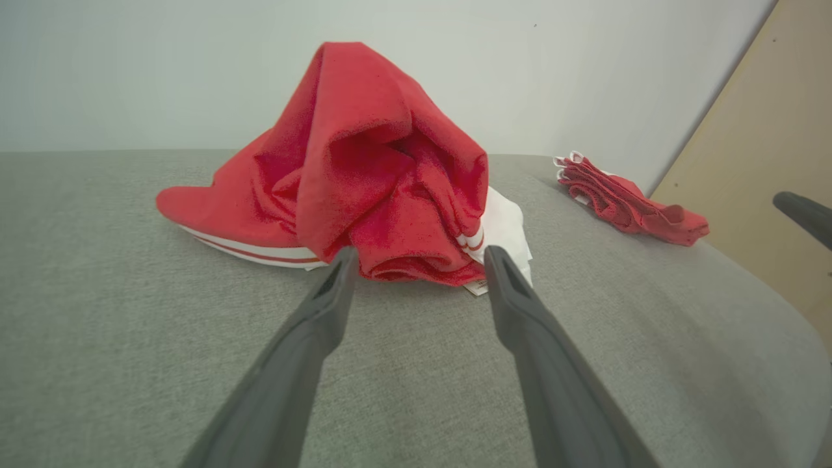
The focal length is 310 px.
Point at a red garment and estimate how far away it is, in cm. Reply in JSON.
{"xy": [634, 213], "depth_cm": 34.4}
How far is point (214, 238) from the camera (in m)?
0.176
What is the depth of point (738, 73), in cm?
93.4
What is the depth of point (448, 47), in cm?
53.6
